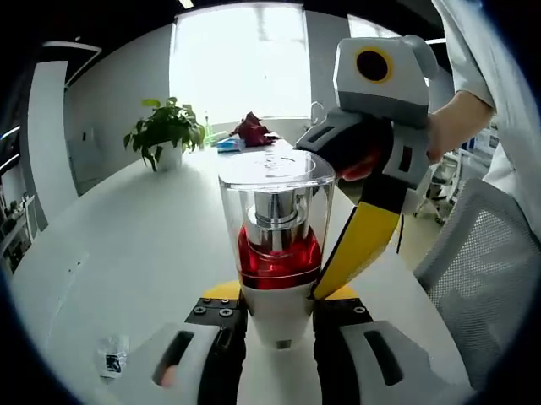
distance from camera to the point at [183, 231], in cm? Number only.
30
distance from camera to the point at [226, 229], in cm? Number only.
30
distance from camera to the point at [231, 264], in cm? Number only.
23
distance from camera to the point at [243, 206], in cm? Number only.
6
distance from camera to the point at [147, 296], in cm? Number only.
17
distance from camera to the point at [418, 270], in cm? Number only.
18
